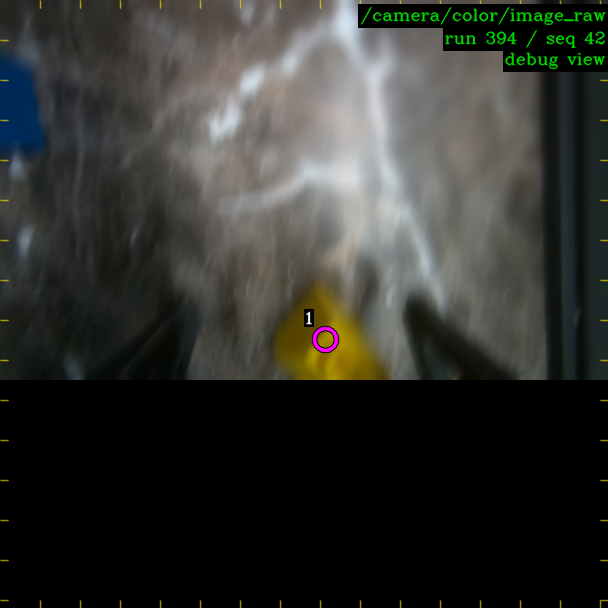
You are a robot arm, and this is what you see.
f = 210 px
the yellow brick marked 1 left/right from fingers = 0.4 inches to the right
